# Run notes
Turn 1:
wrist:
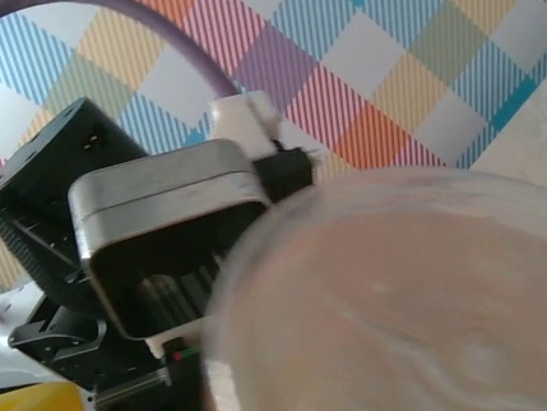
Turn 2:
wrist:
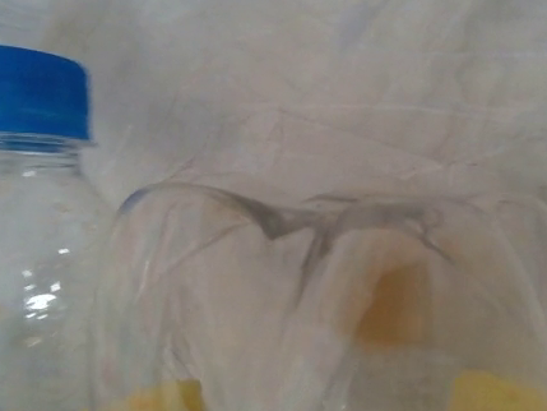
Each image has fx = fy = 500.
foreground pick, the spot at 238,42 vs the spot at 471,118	spot at 471,118
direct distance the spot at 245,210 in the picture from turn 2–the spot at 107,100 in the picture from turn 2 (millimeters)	53
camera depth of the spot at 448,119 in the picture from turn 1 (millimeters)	726
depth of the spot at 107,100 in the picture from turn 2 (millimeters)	142
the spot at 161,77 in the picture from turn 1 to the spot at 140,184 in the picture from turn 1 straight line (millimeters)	586
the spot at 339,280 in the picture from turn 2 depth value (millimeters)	109
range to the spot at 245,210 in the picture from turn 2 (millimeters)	123
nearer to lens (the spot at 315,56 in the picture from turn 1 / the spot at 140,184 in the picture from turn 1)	spot at 140,184 in the picture from turn 1
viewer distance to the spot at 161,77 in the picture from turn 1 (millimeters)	674
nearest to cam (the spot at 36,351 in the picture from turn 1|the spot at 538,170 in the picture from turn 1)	spot at 36,351 in the picture from turn 1
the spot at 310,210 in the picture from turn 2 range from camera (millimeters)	116
